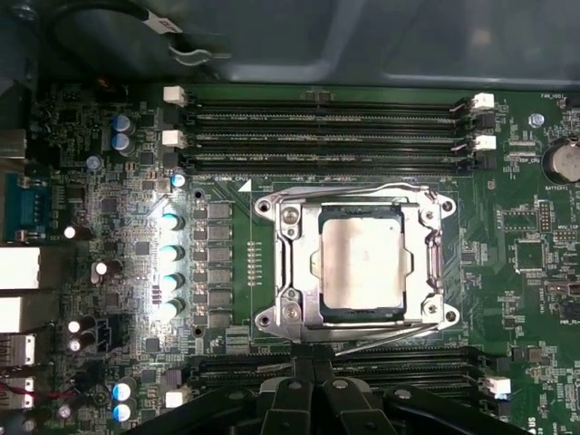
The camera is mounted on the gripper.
how much further back is the point at (x=146, y=345) compared to the point at (x=478, y=412)
A rough figure will do.
76 mm.
I need to know: is the point at (x=357, y=332) over 80 mm from the camera?
Yes.
So how far away from us is the cpu at (x=362, y=265) in this picture? A rough figure will do.
Close to 174 mm.
Which would the camera see as farther away: the point at (x=236, y=217) or the point at (x=405, y=46)?
Looks like the point at (x=236, y=217).
